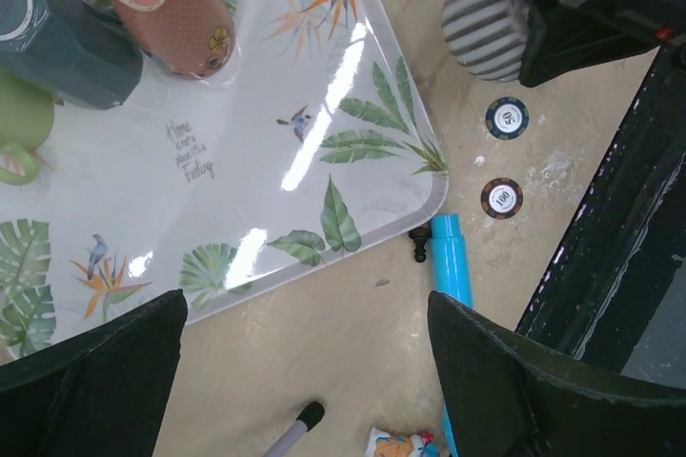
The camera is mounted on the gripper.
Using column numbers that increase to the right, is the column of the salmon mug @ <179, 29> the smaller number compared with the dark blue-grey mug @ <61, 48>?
no
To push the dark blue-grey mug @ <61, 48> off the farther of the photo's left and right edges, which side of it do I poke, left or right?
left
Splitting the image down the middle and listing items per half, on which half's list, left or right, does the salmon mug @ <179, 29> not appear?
right
